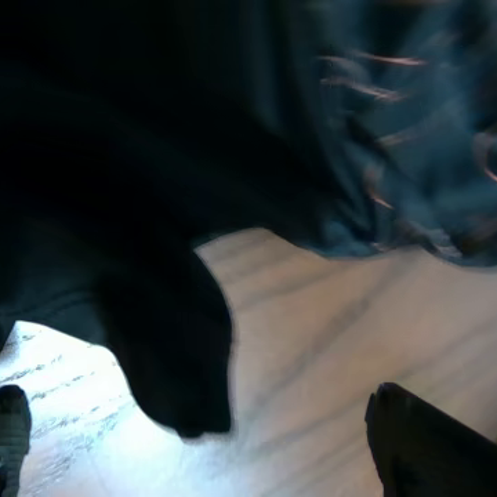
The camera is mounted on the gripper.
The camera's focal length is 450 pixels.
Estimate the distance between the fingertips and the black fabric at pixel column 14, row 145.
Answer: 65 mm
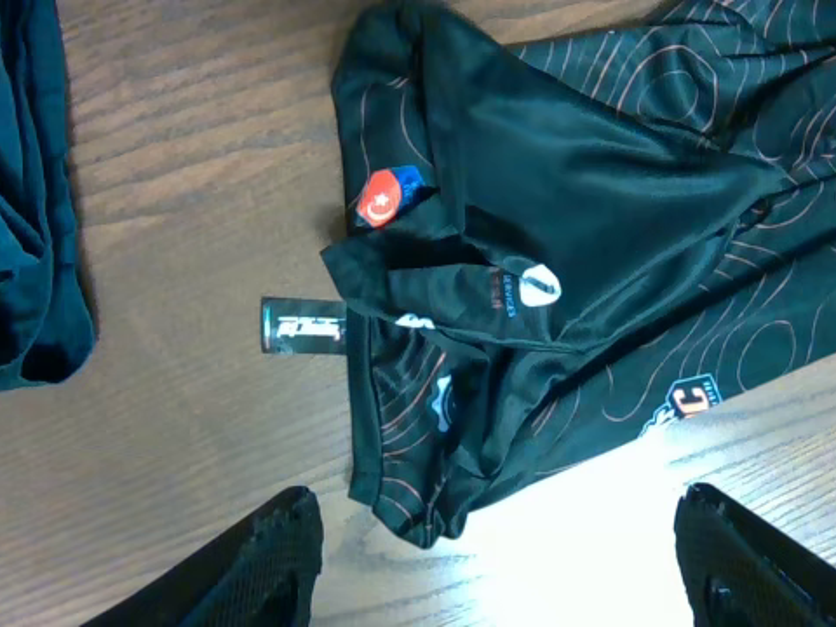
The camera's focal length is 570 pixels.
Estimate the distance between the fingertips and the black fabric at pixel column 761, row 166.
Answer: 271 mm
